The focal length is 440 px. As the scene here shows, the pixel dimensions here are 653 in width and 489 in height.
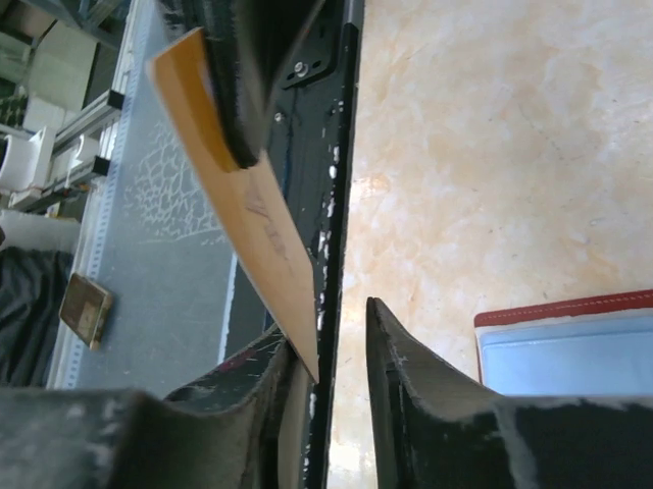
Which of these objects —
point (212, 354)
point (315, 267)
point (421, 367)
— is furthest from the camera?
point (212, 354)

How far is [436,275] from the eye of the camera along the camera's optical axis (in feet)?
0.94

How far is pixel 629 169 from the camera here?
221 mm

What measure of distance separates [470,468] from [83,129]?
3.166ft

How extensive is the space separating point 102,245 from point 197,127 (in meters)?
0.67

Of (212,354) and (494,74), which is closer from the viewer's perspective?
(494,74)

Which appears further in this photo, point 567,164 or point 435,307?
point 435,307

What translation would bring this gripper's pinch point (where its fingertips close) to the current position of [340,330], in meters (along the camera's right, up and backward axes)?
(0.007, -0.044, -0.185)

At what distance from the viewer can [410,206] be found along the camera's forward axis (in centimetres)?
31.4

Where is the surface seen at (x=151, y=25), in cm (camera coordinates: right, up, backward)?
(-29.8, 37.4, -76.7)

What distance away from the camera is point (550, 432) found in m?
0.03

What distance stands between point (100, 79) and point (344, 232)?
4.27 meters

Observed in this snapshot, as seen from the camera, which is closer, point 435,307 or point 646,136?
point 646,136

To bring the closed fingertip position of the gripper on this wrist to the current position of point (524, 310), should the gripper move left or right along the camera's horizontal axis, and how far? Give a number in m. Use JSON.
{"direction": "right", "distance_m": 0.106}

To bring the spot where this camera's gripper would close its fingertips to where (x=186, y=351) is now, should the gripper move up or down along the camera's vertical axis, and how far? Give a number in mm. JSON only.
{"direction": "down", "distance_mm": 90}

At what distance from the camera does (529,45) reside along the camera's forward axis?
0.906 feet

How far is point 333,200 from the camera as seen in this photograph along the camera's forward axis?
369 mm

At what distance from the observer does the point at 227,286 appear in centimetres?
43.7

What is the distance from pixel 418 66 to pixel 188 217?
314 mm

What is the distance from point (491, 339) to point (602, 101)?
14.8 centimetres

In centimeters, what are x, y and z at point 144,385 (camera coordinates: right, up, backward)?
(-20.5, -16.0, -50.7)

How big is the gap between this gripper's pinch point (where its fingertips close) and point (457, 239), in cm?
15.7

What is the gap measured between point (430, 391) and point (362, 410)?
0.812ft

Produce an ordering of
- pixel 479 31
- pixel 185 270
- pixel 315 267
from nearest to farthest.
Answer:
pixel 479 31 < pixel 315 267 < pixel 185 270

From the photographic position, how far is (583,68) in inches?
9.79

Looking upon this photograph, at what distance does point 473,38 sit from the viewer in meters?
0.31

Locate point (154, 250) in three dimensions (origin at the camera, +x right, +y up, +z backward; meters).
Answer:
(-0.214, -0.007, -0.563)
